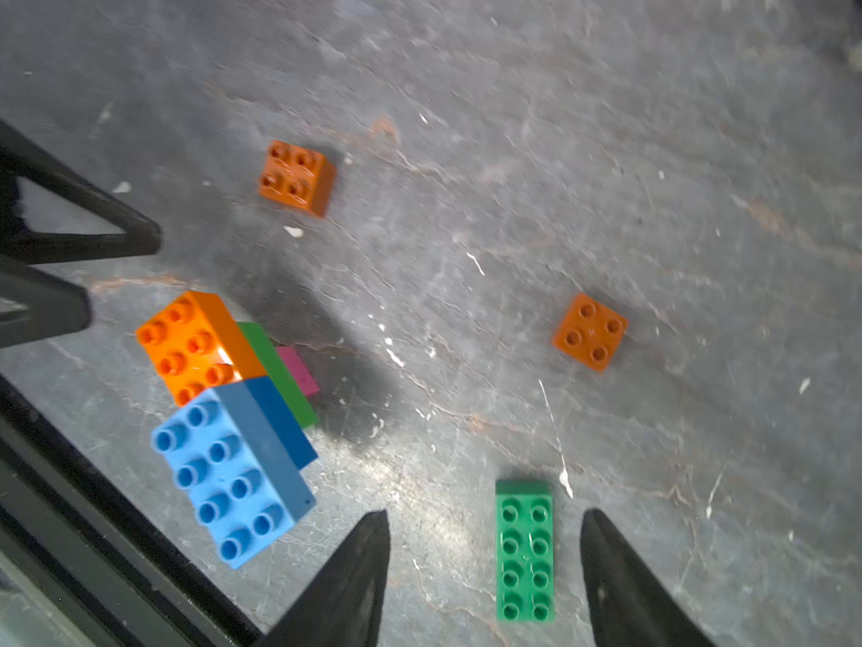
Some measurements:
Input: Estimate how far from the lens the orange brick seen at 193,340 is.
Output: approx. 16.8 cm
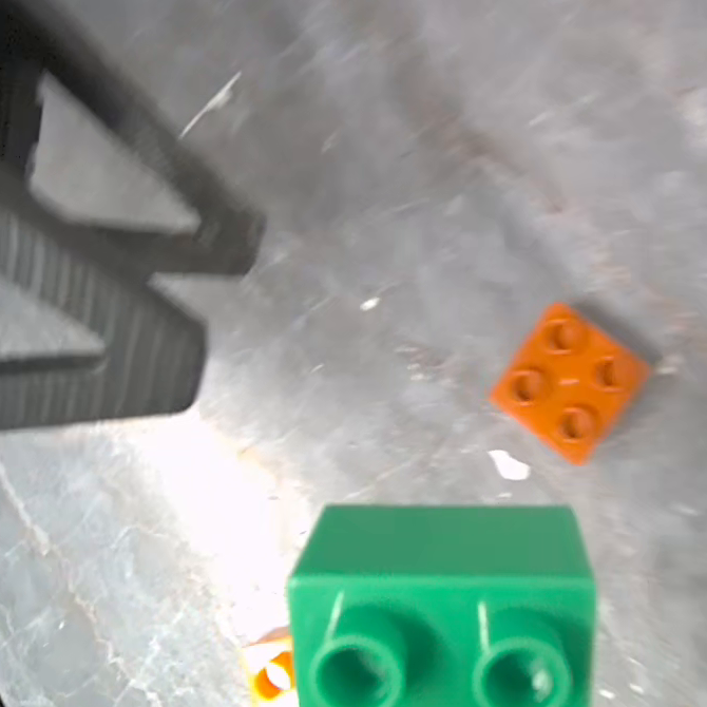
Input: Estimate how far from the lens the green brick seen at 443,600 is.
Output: approx. 7.5 cm
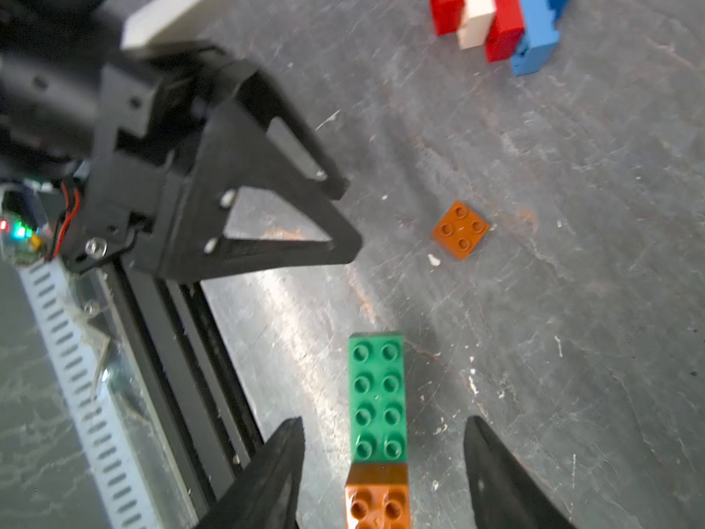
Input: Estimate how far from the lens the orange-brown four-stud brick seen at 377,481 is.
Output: approx. 14.7 cm
